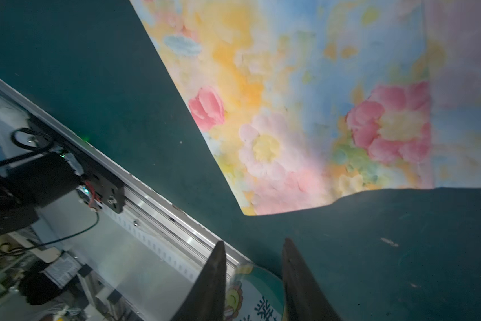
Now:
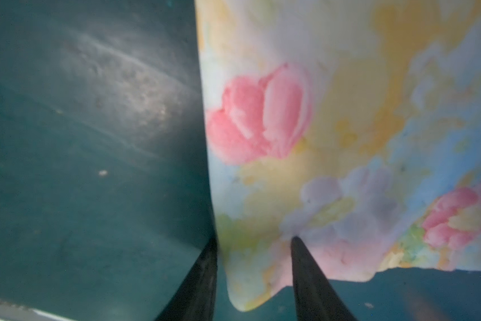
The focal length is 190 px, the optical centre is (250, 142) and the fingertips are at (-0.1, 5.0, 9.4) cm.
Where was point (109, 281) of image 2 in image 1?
[200, 197]
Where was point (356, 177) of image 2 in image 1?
[260, 121]
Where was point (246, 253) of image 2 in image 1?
[229, 176]
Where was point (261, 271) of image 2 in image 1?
[243, 191]
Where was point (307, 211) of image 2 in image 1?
[247, 146]
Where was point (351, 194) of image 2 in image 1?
[266, 133]
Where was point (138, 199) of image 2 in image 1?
[194, 152]
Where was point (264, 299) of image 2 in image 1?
[252, 213]
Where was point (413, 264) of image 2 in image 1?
[380, 185]
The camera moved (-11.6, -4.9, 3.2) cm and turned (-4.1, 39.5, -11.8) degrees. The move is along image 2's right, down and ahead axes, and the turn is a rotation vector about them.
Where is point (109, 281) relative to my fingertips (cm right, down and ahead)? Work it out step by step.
In image 1: (200, 197)
Lens distortion: small
Without the rotation = (200, 197) rotated by (4.1, -39.5, 11.8) degrees = (-29, 176)
Disparity in x = -29 - 109 = -138 px
Pixels from centre = -29 - 250 = -279 px
Depth = (focal length * move right - pixels from centre * move ahead) / disparity = (190 * (-11.6) - (-279) * 3.2) / (-138) = (-2204 - (-892.8)) / (-138) = -1311.2 / (-138) = 9.5 cm
Right of the camera: about -7.1 cm
Down from the camera: about 6.5 cm
Offset = (right, down, depth) - fingertips = (-7.1, 6.5, 9.5) - (-0.1, 5.0, 9.4) = (-7.0, 1.5, 0.1) cm
If I closed now, would that point be between the fingertips? no
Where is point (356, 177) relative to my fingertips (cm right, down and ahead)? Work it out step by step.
In image 1: (260, 121)
Lens distortion: small
Without the rotation = (260, 121) rotated by (4.1, -39.5, 11.8) degrees = (117, 87)
Disparity in x = 117 - 356 = -239 px
Pixels from centre = 117 - 250 = -133 px
Depth = (focal length * move right - pixels from centre * move ahead) / disparity = (190 * (-11.6) - (-133) * 3.2) / (-239) = (-2204 - (-425.6)) / (-239) = -1778.4 / (-239) = 7.4 cm
Right of the camera = (x - centre x) * depth / focal length = (356 - 250) * 7.4 / 190 = 4.1 cm
Down from the camera = (y - centre y) * depth / focal length = (177 - 142) * 7.4 / 190 = 1.4 cm
Offset = (right, down, depth) - fingertips = (4.1, 1.4, 7.4) - (-0.1, 5.0, 9.4) = (4.2, -3.6, -2.0) cm
If I closed now, would that point be between the fingertips? no
